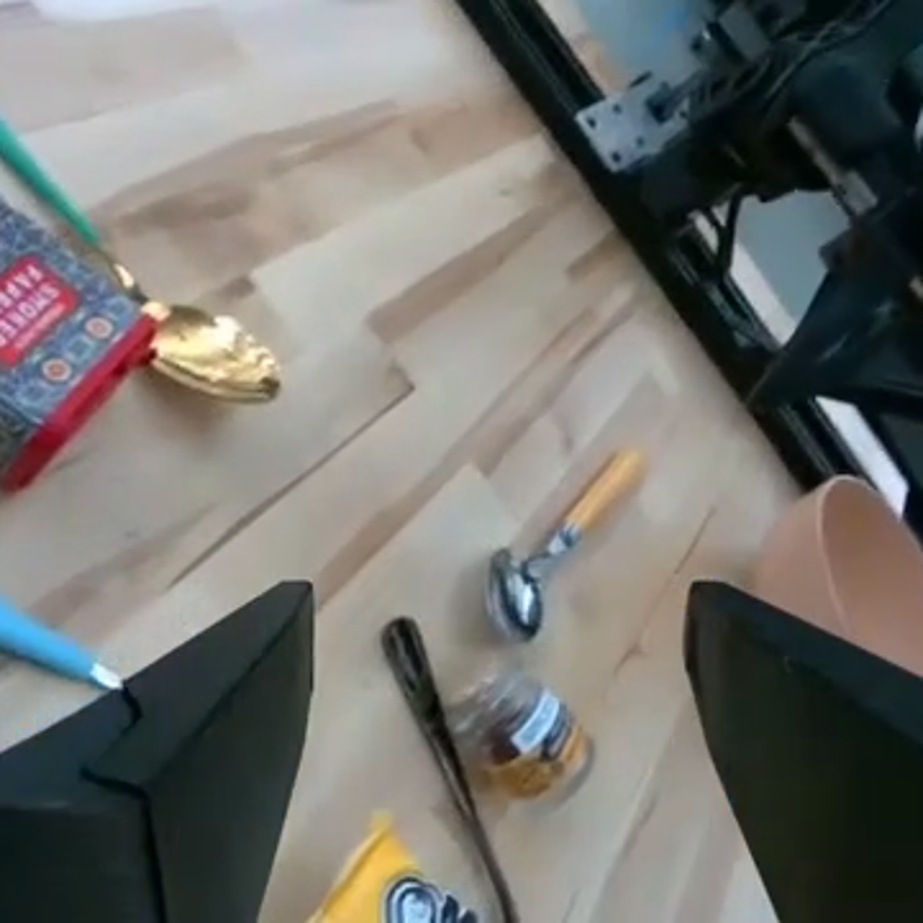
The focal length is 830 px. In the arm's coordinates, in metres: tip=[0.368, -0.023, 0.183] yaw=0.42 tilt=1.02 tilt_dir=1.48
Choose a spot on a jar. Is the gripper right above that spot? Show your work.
Jar: at (521, 734)
Going straight down, the gripper lands at: (58, 779)
Gap right in the picture ≈ 0.157 m
Gap up in the picture ≈ 0.025 m
Picture right, in the arm's axes = (cos(yaw), sin(yaw)) = (cos(0.42), sin(0.42)) = (0.913, 0.408)
Picture up, in the arm's axes = (-sin(yaw), cos(yaw)) = (-0.408, 0.913)
Move = gap right * picture right + gap up * picture up = 0.157 * (0.913, 0.408) + 0.025 * (-0.408, 0.913) = (0.133, 0.087) m
New position = tip + move = (0.368, -0.023) + (0.133, 0.087) = (0.501, 0.064) m
Length of the move = sqrt(0.133^2 + 0.087^2) = 0.159 m
Lined up (within 0.02 m)? 0.159 >= 0.02, so no
